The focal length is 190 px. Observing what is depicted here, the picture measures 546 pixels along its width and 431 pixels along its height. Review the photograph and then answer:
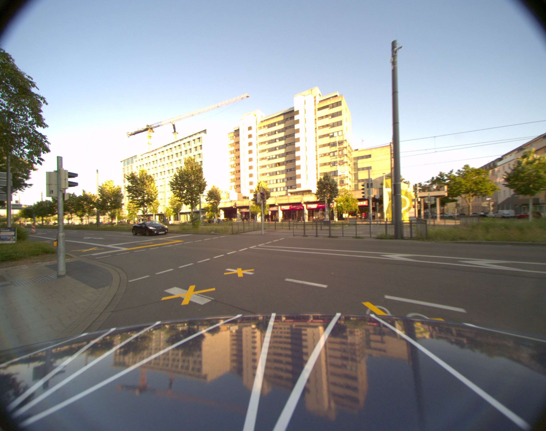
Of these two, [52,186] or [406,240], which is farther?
[406,240]

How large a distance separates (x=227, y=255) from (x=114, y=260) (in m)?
4.89

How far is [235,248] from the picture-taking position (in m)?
9.62

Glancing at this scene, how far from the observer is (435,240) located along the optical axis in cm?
933

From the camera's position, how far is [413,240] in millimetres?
9051

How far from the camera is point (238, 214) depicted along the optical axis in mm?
58422

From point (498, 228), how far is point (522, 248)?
435 cm

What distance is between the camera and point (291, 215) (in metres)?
56.2

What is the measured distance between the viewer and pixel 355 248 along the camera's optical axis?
8539 millimetres

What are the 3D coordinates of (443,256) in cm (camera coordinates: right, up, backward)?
(581, -131, -658)

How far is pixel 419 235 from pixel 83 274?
46.6 feet

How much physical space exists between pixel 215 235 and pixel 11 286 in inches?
415

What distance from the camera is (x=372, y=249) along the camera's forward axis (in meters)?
8.11

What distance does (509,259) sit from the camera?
19.0ft

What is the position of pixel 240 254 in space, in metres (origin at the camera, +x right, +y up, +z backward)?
(-1.44, -1.58, -8.31)

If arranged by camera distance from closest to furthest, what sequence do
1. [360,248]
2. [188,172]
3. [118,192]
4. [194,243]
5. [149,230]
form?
[360,248]
[194,243]
[149,230]
[188,172]
[118,192]

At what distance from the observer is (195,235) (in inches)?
658

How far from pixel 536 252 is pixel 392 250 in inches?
168

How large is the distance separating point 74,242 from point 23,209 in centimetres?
8616

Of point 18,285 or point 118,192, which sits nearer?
point 18,285

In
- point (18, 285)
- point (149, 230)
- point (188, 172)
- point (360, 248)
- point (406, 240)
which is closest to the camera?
point (18, 285)

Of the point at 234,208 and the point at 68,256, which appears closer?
the point at 68,256

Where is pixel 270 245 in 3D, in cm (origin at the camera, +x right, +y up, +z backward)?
(-21, -147, -1031)
